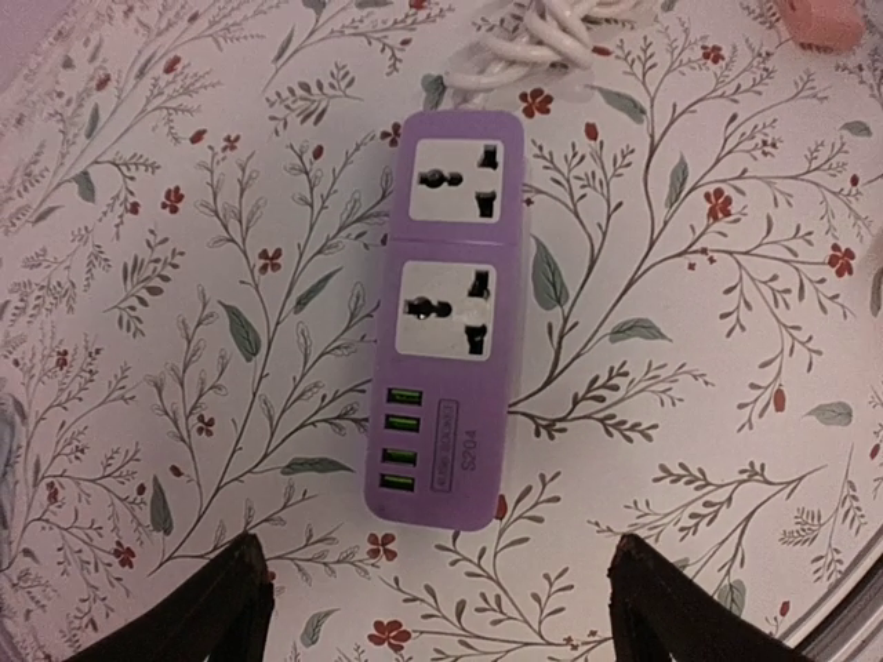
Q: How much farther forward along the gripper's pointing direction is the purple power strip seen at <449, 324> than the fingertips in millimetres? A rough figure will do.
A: 87
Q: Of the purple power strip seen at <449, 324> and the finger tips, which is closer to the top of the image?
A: the purple power strip seen at <449, 324>
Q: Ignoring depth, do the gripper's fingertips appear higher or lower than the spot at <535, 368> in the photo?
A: lower
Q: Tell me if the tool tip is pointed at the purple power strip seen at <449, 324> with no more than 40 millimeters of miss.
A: yes
